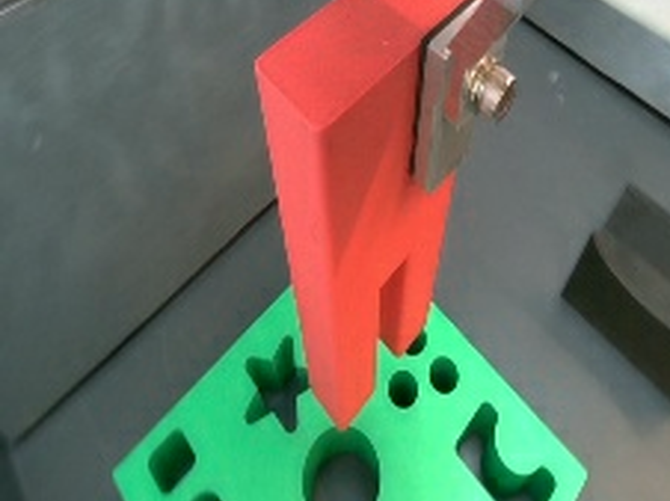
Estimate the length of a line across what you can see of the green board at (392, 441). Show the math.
Real size ≈ 29.3 cm
Opposite edges: (137, 441), (561, 441)
Size in the image = 561 − 137 = 424 px
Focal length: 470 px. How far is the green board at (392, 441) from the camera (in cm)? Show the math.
Distance from the camera = focal length × real size / size in the image = 470 × 29.3 / 424 = 32.5 cm
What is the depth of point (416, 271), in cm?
19.7
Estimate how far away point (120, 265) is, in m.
0.384
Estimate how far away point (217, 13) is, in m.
0.379
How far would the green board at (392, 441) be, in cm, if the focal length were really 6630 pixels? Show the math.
Distance from the camera = focal length × real size / size in the image = 6630 × 29.3 / 424 = 458.2 cm
